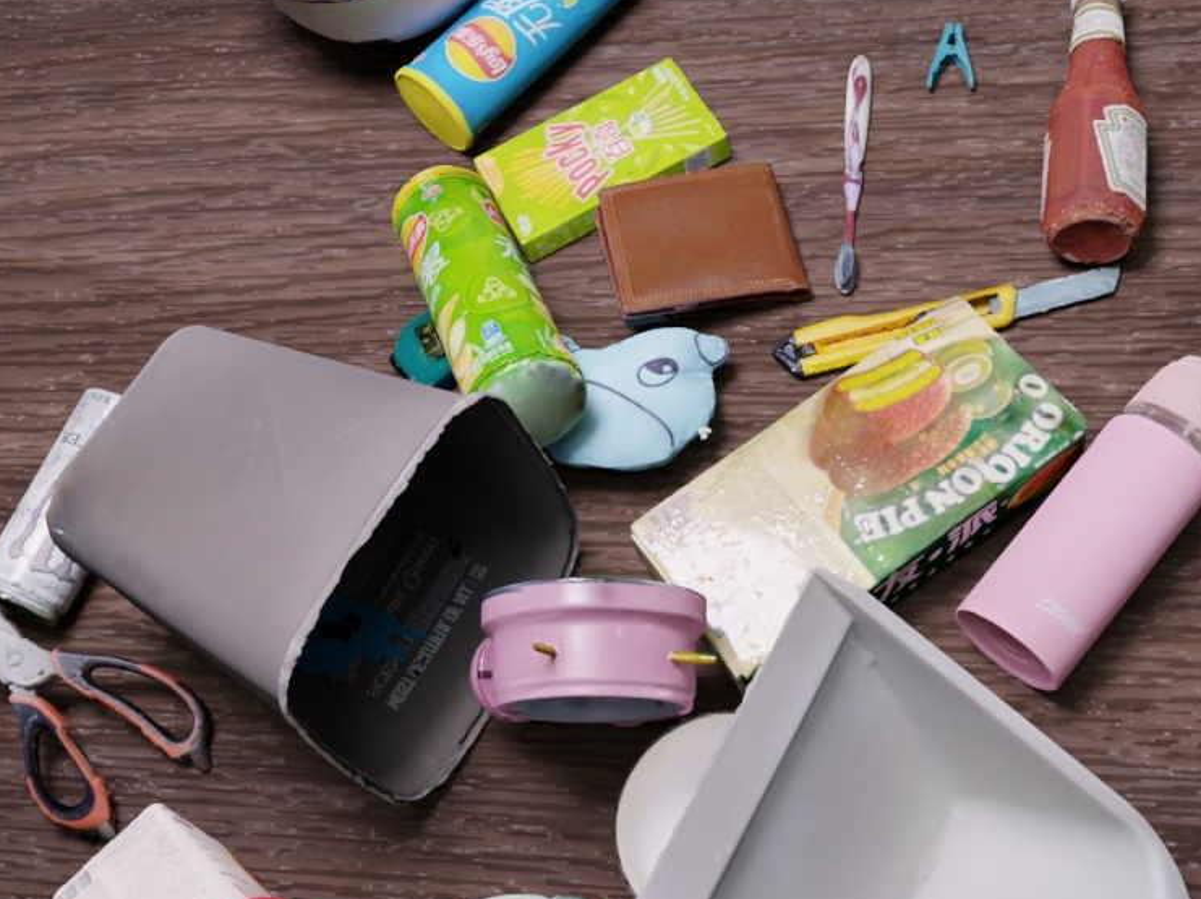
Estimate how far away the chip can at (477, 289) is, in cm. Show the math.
Edge pixels: (417, 173), (551, 444)
Actual size parallel to the image plane ~ 18.7 cm
Size in the image = sqrt((551 - 417)**2 + (444 - 173)**2) = 302 px
Focal length ~ 1490 px
Distance = focal length * actual size / size in the image = 1490 * 18.7 / 302 = 92.3 cm
